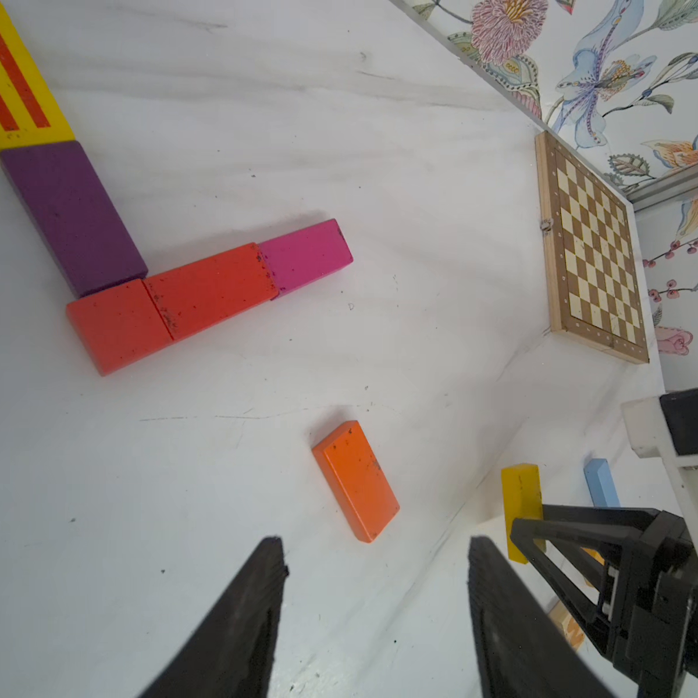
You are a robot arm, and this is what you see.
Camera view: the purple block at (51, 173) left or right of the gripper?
Left
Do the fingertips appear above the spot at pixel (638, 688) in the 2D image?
Yes
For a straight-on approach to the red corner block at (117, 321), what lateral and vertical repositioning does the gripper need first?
Left 11.1 cm, up 2.0 cm
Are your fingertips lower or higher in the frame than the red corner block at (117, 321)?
Lower
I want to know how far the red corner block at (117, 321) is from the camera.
16.6 cm
